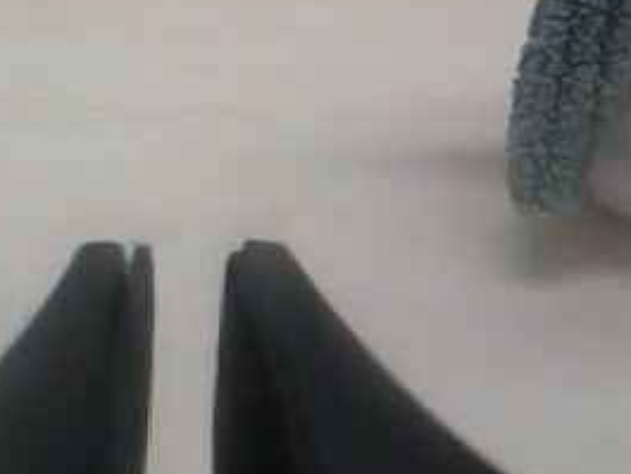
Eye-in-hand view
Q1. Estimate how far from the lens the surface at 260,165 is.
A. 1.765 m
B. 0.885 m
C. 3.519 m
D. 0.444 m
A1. D.

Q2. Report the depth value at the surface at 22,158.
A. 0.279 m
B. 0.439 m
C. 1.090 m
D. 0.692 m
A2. B.

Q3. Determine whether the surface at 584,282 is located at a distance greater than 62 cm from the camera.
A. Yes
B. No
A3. B.

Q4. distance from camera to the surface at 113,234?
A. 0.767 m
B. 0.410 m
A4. B.

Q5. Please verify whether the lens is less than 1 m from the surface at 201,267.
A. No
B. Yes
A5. B.

